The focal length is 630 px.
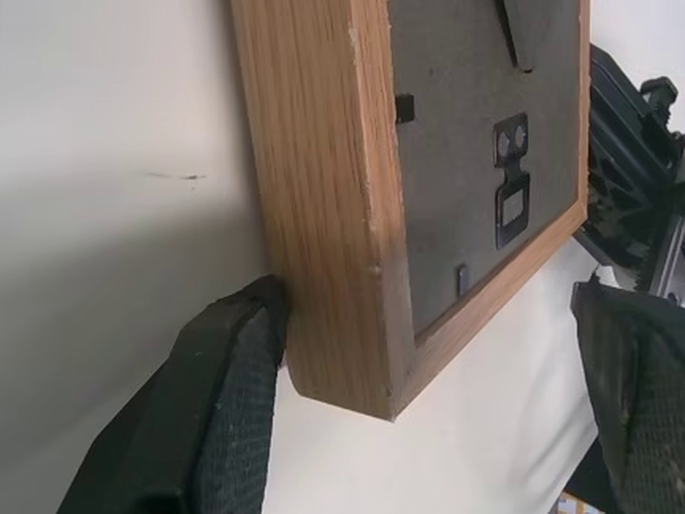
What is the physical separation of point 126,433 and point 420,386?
5.7cm

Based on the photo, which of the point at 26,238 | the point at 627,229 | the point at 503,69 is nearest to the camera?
the point at 26,238

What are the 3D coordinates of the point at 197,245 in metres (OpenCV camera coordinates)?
(-0.022, -0.002, 0.097)

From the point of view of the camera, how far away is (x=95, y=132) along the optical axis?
82 millimetres

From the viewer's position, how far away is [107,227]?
0.280 feet

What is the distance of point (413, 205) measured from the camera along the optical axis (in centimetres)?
10.3

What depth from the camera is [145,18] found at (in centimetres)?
8.5

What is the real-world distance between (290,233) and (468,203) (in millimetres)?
43

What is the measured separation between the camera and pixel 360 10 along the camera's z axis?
8.5 centimetres

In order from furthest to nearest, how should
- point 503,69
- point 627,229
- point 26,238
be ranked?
point 627,229 > point 503,69 > point 26,238

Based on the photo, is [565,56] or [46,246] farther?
[565,56]

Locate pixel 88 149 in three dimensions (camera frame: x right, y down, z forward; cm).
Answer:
(-3.3, -1.4, 8.2)

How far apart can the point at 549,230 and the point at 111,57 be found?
0.125 meters

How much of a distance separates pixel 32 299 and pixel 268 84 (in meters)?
0.044

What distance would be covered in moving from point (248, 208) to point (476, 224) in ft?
0.174

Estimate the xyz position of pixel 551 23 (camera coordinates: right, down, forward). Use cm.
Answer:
(5.2, -5.9, 15.2)

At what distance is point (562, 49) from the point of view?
0.537 ft

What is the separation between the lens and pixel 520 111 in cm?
14.5

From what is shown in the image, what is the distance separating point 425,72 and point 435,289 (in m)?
0.039

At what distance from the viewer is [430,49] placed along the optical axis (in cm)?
10.4

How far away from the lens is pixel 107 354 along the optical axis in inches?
3.43

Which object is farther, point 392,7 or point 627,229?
point 627,229
